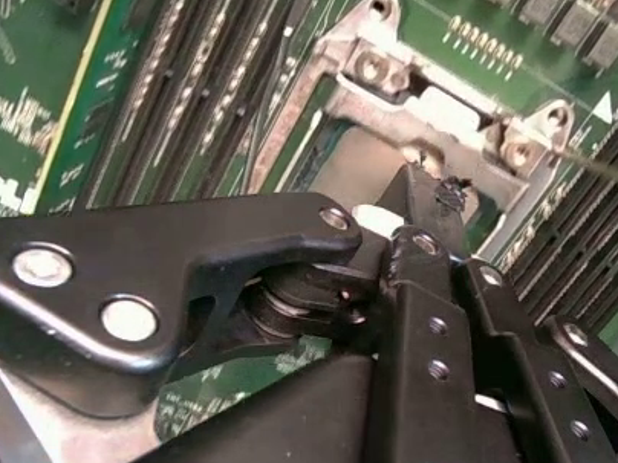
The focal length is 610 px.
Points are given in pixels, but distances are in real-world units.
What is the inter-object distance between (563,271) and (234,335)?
114 mm

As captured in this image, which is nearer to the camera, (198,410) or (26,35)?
(26,35)

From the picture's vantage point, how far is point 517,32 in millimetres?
151

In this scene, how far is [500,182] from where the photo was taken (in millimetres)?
159

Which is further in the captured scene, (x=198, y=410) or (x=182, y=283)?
(x=198, y=410)

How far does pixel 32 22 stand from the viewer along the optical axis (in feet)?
0.534

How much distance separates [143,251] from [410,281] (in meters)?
0.044

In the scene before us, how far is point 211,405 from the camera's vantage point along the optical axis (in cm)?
21.4

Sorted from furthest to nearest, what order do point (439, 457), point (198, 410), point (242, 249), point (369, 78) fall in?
1. point (198, 410)
2. point (369, 78)
3. point (242, 249)
4. point (439, 457)

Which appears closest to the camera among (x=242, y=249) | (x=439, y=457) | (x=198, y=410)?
(x=439, y=457)

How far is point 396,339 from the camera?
8.4 cm

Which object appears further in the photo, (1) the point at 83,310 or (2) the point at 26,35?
(2) the point at 26,35

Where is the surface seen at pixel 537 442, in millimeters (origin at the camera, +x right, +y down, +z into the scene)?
(31, 29, 79)

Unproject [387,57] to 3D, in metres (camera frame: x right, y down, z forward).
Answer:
(0.020, -0.044, 0.150)

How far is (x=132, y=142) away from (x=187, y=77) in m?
0.024

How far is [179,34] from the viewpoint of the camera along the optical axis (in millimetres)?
157

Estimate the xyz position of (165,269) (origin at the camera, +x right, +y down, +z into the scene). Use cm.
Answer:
(-1.8, 0.5, 8.0)

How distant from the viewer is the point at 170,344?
70mm

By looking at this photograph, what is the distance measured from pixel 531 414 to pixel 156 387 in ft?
0.166

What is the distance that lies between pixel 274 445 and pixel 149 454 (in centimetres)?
1.3

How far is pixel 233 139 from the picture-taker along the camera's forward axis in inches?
6.68

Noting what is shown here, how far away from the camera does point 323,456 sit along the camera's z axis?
68mm

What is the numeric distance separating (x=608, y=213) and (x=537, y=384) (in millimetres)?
99
